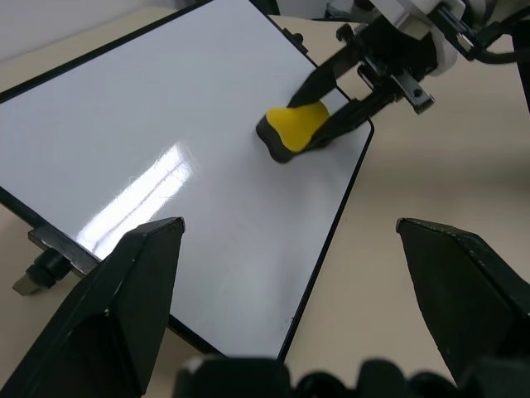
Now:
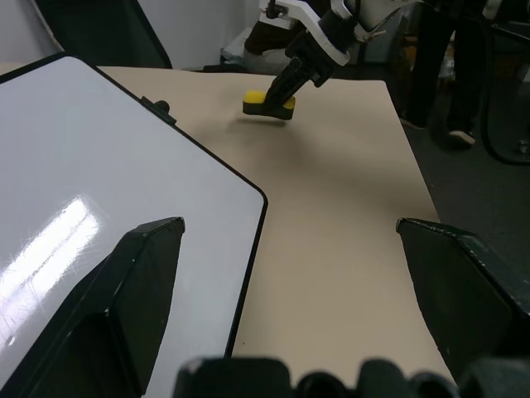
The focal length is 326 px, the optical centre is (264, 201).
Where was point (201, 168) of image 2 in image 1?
hidden
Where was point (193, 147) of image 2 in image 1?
hidden
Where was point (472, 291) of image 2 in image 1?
on the gripper
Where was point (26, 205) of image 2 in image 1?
[215, 90]
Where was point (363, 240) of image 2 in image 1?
[456, 171]
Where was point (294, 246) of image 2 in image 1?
[393, 167]
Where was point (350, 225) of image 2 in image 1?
[447, 159]
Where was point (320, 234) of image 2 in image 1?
[418, 162]
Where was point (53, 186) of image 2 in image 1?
[229, 82]
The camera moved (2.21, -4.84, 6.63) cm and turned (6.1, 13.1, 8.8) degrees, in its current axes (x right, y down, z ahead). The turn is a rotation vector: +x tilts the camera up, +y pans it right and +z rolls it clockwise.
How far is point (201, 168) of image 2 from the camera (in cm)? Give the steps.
In image 1: hidden, so can't triangulate
Depth by eye ≈ 26.8 cm
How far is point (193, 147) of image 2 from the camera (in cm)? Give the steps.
In image 1: hidden, so can't triangulate
Depth by eye ≈ 27.6 cm
